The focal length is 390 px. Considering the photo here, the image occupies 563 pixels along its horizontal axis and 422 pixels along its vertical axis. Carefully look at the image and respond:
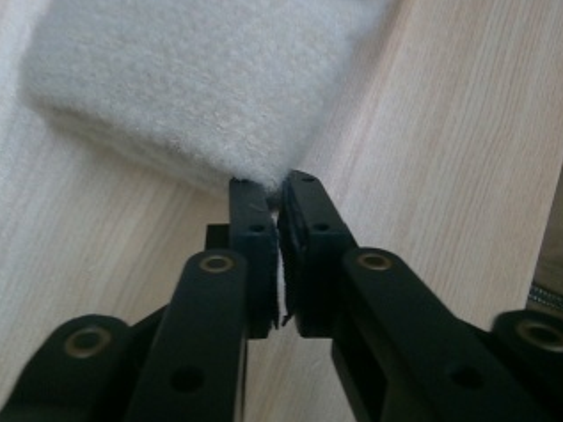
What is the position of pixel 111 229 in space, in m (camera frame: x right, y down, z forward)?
(-0.053, 0.006, 0.115)

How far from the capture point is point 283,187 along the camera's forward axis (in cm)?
10.4

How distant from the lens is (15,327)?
10.5cm

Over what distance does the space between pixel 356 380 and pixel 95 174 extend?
0.093 metres

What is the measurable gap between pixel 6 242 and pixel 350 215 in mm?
110

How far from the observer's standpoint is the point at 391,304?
0.209 ft

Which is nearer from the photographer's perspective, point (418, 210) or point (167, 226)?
point (167, 226)

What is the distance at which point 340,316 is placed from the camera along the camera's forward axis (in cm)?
7.9

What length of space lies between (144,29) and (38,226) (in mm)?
65

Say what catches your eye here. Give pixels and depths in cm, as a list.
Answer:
- cream fleece [196,78]: 10.3 cm

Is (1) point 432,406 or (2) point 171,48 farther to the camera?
(2) point 171,48

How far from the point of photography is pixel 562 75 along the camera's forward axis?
0.551 feet

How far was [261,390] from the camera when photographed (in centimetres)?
12.4

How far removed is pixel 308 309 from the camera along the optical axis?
0.273ft

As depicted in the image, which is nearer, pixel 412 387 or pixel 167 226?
pixel 412 387

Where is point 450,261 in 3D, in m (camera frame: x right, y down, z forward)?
(0.061, 0.019, 0.147)

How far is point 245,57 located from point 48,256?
0.269 ft

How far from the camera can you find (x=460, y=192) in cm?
15.1
